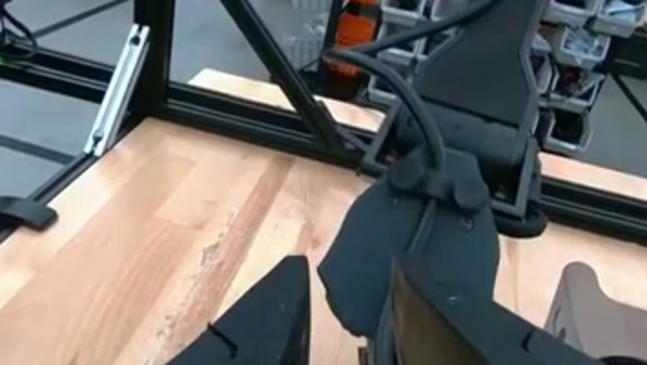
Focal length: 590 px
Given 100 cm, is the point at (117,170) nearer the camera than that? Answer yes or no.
Yes.

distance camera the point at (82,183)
Its depth is about 54.9 cm.

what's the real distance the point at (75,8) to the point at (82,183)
318.6 cm or so.

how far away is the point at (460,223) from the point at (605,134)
They're about 331.5 cm apart.

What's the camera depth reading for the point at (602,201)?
It's 68.4 cm away.

